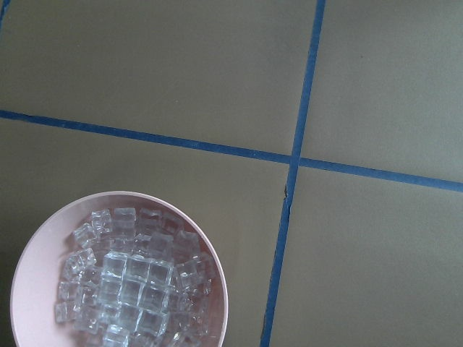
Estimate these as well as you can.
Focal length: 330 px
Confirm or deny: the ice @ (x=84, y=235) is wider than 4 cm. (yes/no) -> no
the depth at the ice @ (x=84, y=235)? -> About 35.3 cm from the camera.
